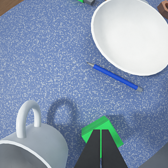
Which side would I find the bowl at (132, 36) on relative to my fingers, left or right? right
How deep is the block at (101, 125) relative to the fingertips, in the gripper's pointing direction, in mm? 40 mm
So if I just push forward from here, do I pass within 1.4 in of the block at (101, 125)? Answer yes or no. yes
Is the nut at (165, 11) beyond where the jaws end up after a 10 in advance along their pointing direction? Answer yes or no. no
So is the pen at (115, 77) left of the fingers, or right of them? right
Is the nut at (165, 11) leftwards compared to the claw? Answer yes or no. no
